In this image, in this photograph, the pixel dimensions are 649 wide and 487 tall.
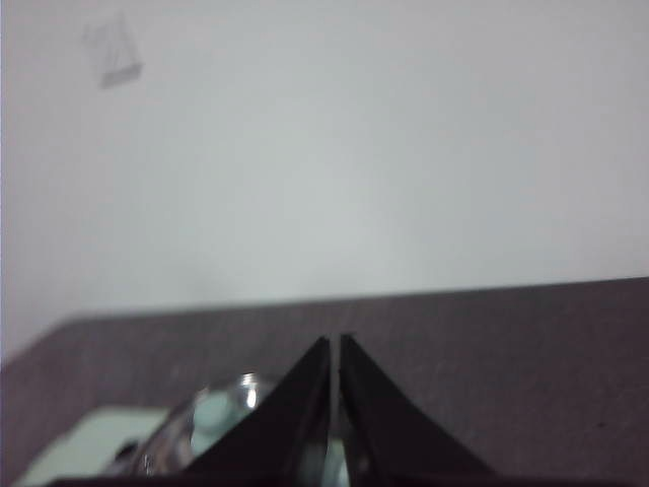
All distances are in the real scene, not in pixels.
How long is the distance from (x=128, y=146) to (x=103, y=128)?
0.05 metres

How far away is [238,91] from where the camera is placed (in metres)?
0.71

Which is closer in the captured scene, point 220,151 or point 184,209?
point 220,151

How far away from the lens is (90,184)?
0.86 meters

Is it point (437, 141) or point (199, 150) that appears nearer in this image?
point (437, 141)

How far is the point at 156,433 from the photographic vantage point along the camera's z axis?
1.292 ft

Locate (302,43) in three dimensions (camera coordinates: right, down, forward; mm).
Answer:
(-43, -284, 654)

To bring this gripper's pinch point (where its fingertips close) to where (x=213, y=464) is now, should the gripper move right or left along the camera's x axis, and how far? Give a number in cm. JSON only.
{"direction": "left", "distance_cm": 1.9}

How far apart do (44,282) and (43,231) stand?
137 mm

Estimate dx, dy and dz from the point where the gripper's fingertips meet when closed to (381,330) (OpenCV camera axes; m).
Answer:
(0.076, 0.109, 0.594)

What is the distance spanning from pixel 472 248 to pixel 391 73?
29.5 centimetres

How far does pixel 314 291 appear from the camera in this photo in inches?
33.46

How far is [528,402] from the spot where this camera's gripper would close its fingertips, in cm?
48.1

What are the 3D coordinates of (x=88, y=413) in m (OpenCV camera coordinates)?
(-0.369, 0.260, 0.696)

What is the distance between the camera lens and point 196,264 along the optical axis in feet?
2.91

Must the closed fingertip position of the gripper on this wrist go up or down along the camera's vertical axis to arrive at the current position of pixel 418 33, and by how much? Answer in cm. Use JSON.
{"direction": "up", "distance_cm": 30.6}

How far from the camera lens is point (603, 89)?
586mm

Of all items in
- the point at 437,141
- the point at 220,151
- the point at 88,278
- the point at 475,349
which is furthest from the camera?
the point at 88,278

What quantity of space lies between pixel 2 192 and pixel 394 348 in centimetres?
84.7

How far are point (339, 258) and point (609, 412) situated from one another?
45.2cm

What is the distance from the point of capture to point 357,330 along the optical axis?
73.3 centimetres

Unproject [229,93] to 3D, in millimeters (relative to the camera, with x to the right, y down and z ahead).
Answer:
(-161, -231, 716)

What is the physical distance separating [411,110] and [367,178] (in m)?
0.12

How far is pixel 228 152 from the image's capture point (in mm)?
762

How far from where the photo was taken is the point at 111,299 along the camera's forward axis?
3.234 ft

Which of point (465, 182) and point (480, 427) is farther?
point (465, 182)

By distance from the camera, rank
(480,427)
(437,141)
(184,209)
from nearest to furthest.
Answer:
(480,427)
(437,141)
(184,209)
